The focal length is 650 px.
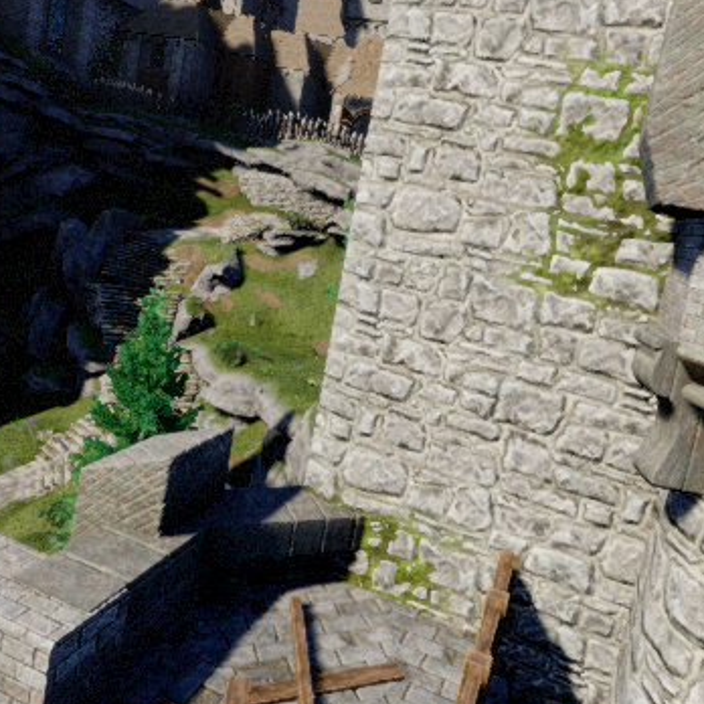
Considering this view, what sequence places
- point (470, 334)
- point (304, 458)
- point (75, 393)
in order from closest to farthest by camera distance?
point (470, 334)
point (304, 458)
point (75, 393)

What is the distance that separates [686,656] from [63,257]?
35.7m

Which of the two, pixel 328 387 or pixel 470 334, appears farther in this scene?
pixel 328 387

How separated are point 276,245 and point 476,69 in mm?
28657

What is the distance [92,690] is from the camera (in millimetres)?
6960

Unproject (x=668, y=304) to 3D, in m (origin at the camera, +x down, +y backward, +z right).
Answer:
(-0.54, -6.77, 3.43)

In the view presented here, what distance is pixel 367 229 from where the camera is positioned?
863 centimetres

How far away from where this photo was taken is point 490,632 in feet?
23.4

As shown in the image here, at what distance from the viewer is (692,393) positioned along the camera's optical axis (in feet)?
19.2

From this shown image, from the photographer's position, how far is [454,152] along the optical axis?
7.96 m

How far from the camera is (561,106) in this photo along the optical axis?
7387 millimetres

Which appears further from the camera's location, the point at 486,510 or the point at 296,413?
the point at 296,413

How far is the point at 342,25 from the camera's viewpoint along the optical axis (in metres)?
62.4

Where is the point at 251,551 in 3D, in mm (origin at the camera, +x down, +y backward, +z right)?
(2470, -8727, -1240)

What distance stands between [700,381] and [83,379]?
96.0 feet

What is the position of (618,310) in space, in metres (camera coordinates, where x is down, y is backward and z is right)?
(-0.53, -7.56, 3.21)

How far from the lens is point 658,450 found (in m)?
6.23

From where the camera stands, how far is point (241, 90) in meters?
47.8

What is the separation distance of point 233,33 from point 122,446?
39653 millimetres

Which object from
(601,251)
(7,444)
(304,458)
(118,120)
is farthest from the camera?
(118,120)

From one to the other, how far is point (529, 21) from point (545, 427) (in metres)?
5.02

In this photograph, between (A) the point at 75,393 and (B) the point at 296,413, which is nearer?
(B) the point at 296,413

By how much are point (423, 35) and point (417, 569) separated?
707 centimetres
